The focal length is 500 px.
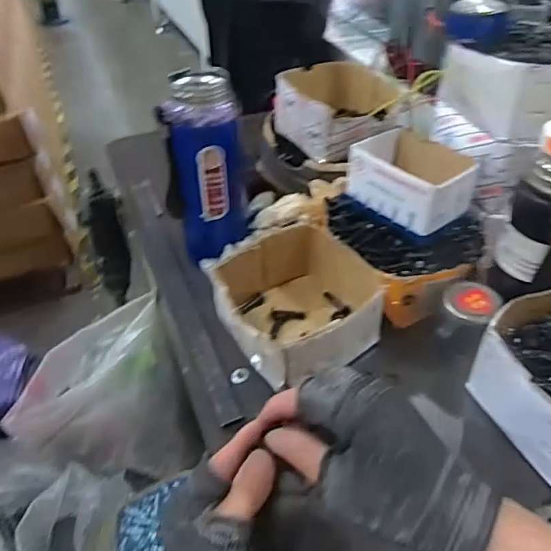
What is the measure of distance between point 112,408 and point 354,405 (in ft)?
1.801

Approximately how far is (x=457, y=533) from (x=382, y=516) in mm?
40

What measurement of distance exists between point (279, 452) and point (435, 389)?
211 mm

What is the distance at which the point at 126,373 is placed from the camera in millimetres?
728

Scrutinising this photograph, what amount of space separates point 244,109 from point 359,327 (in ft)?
2.302

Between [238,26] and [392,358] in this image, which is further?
[238,26]

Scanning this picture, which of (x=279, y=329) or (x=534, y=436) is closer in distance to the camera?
(x=534, y=436)

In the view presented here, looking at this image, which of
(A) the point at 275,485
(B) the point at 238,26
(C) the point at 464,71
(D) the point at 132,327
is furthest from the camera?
(B) the point at 238,26

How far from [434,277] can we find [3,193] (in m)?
1.110

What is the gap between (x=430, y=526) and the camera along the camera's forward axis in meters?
0.269

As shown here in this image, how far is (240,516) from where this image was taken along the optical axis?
0.334m

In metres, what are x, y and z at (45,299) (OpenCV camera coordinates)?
(-0.618, 0.063, 1.467)

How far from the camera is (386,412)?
0.962 feet

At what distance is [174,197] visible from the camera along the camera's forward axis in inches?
22.58

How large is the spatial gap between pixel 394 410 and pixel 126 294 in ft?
2.145

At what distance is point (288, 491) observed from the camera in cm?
34.5

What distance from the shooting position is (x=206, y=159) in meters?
0.536

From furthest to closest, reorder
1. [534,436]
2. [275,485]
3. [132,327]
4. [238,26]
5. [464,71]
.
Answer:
1. [238,26]
2. [132,327]
3. [464,71]
4. [534,436]
5. [275,485]

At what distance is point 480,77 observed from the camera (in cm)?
48.5

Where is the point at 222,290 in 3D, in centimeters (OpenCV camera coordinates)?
(-4.9, 1.4, 49.8)

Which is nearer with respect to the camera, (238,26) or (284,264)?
(284,264)

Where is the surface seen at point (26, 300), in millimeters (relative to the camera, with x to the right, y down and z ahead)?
(-654, 65, 1436)

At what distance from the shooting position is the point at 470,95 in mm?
512
